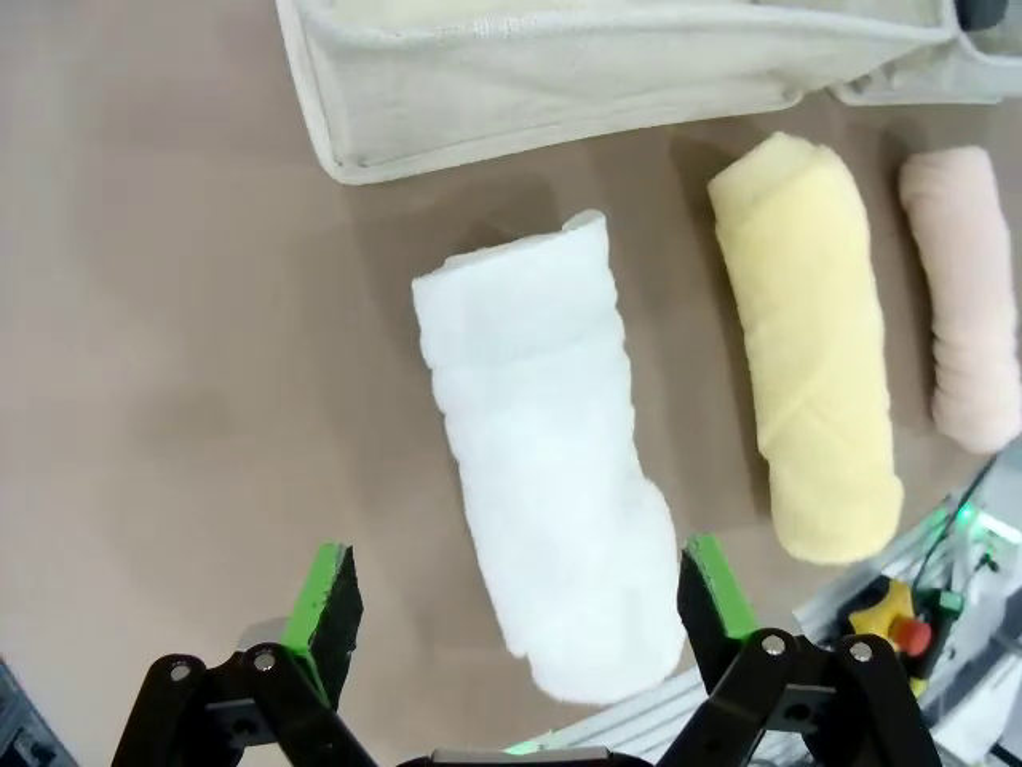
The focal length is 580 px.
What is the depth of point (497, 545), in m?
0.24
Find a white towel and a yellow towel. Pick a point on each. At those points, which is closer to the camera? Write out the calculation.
White towel: pixel (519, 320), depth ≈ 20.8 cm
Yellow towel: pixel (792, 230), depth ≈ 23.6 cm
Compare the depths: 20.8 < 23.6
Closer: white towel
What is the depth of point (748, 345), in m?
0.28
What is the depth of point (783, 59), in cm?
18.7
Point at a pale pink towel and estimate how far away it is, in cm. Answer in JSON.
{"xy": [949, 187], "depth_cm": 27.3}
